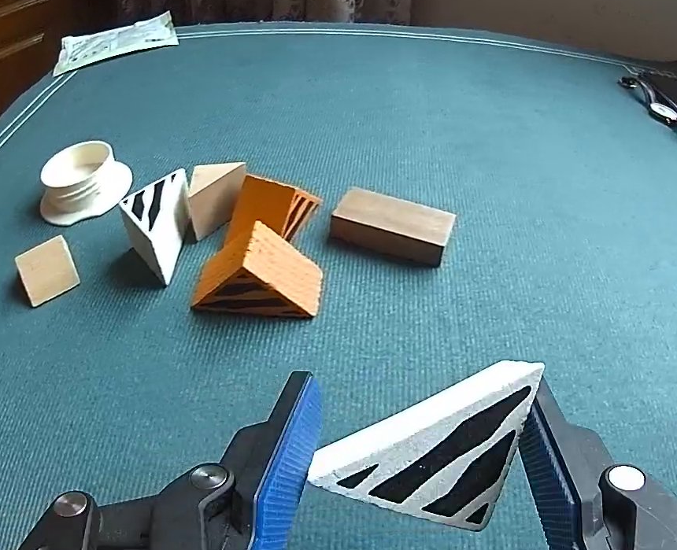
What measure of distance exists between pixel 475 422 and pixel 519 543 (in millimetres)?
79

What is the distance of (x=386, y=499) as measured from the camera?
97 millimetres

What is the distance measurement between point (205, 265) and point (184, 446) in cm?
9.3

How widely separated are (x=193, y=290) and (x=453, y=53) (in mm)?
364

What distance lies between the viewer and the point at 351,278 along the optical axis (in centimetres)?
22.9

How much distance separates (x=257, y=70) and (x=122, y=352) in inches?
11.72

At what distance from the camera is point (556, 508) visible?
0.075m

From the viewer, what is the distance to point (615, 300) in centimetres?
21.5

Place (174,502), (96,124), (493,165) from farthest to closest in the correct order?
(96,124), (493,165), (174,502)

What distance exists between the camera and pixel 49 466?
0.158m

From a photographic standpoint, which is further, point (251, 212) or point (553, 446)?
point (251, 212)

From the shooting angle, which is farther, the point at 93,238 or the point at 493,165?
the point at 493,165

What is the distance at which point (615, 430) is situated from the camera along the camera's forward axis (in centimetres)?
16.6

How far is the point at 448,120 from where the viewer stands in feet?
1.114

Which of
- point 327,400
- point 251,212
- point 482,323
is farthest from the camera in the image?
point 251,212

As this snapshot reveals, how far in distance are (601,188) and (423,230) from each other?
146 millimetres

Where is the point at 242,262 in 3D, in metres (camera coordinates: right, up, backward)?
(-0.039, 0.005, -0.195)

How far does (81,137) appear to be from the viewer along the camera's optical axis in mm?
331

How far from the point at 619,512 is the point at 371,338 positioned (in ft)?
0.471

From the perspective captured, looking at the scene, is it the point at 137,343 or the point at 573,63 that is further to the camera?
the point at 573,63

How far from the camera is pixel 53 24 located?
811mm

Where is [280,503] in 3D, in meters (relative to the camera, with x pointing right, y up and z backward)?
(-0.012, -0.043, -0.084)

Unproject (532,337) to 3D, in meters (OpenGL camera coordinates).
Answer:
(0.086, -0.028, -0.202)
